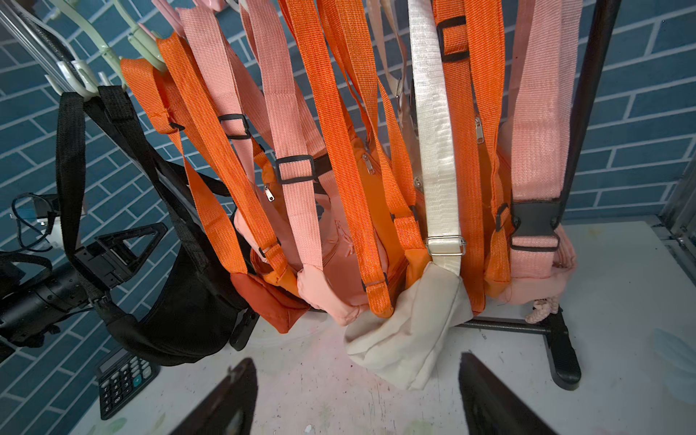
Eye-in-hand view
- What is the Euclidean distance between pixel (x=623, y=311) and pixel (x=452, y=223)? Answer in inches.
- About 13.2in, straight-line.
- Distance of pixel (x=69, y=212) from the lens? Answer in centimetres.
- 31.7cm, roughly.
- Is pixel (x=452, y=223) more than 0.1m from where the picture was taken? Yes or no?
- Yes.
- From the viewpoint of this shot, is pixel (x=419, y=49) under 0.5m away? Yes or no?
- Yes.
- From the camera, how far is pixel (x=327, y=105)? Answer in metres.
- About 0.239m from the camera.
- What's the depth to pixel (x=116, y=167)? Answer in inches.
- Around 26.6in.
